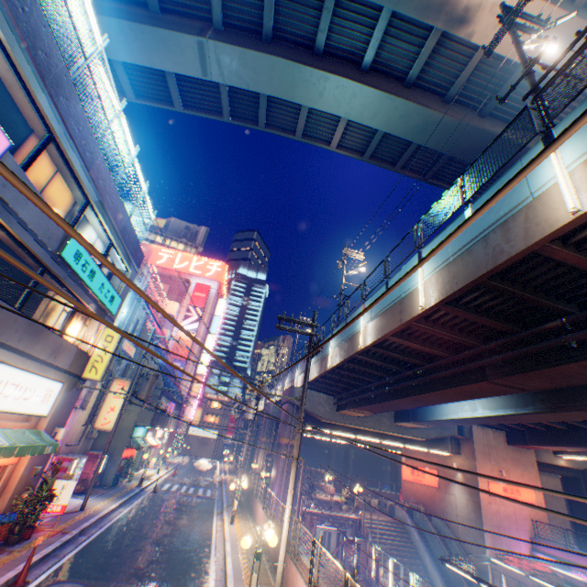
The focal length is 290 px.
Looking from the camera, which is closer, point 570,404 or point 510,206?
point 510,206

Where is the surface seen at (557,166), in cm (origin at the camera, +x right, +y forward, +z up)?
(571, 635, 275)

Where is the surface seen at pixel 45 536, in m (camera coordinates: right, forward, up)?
(-9.54, 11.28, -9.32)

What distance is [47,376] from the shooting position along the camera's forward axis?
11.0 metres

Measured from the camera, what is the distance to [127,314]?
1997 centimetres

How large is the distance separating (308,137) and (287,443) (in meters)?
24.2

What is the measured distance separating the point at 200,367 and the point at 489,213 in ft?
154

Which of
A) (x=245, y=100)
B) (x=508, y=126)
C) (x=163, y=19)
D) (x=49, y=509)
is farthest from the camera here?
(x=245, y=100)

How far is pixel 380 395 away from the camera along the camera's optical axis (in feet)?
61.4

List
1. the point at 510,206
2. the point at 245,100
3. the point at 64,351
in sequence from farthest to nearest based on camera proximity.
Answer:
the point at 245,100, the point at 64,351, the point at 510,206

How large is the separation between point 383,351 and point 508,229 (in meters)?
8.38

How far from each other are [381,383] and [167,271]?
44175mm

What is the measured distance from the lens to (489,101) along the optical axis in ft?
58.4

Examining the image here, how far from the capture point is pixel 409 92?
1753 cm

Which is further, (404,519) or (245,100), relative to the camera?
(404,519)

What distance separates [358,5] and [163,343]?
36.4 metres

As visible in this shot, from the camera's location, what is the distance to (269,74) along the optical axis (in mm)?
16922

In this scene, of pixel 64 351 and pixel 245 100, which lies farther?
pixel 245 100

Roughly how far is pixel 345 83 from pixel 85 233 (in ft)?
51.2

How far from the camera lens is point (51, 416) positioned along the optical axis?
461 inches

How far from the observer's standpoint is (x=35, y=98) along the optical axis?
767cm

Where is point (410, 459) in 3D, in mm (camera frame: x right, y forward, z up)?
(13808, 34656, -19657)

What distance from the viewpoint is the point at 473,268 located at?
8.28 metres
